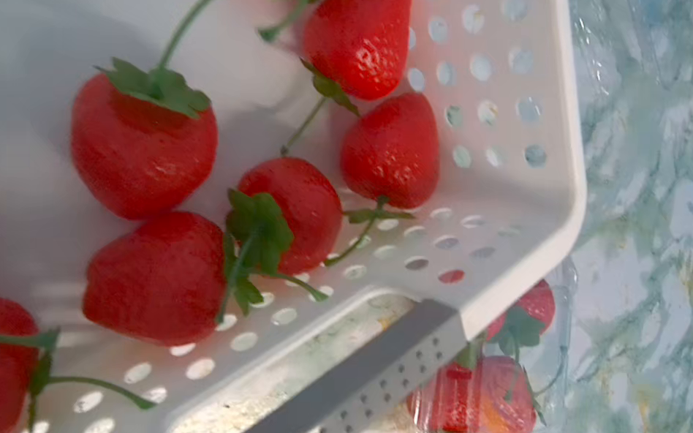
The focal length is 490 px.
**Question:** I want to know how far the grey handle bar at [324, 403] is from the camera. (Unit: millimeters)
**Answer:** The grey handle bar at [324, 403] sits about 119 millimeters away.

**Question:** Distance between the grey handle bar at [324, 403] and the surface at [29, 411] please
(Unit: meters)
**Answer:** Best guess: 0.086 meters.

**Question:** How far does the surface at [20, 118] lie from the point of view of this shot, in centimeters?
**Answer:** The camera is 14.2 centimeters from the surface at [20, 118].

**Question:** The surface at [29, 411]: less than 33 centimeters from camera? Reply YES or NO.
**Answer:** YES

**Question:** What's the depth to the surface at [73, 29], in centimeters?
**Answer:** The depth is 14.9 centimeters.

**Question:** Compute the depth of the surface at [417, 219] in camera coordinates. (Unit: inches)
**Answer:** I'd estimate 7.9 inches.

